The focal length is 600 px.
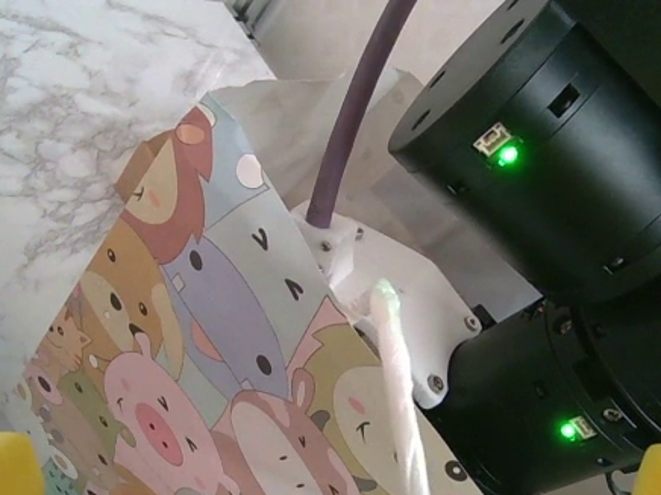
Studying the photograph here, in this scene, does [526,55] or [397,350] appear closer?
[526,55]

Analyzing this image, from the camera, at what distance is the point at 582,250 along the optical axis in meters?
0.129

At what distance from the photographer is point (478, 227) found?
0.142m

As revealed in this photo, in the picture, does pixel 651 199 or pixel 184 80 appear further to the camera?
pixel 184 80

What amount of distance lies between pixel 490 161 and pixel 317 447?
3.67 inches

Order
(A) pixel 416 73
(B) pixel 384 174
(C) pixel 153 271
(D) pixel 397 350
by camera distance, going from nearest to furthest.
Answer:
(D) pixel 397 350 → (C) pixel 153 271 → (B) pixel 384 174 → (A) pixel 416 73

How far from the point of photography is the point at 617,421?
0.155 m

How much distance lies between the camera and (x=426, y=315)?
0.684ft

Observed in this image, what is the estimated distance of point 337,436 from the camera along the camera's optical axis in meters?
0.160

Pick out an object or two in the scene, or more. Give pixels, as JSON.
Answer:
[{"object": "white cord handle", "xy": [410, 456]}]

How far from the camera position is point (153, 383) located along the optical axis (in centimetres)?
20.3

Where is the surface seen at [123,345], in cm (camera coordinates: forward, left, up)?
(20.8, 7.3, -3.5)

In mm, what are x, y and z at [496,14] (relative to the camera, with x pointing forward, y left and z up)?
(153, -42, 59)

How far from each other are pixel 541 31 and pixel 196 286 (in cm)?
11.3

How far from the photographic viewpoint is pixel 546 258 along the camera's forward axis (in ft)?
0.439

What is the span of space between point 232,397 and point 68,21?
19.25 inches

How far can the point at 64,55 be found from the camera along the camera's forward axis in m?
0.520

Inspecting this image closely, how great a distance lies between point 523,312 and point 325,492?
83 mm
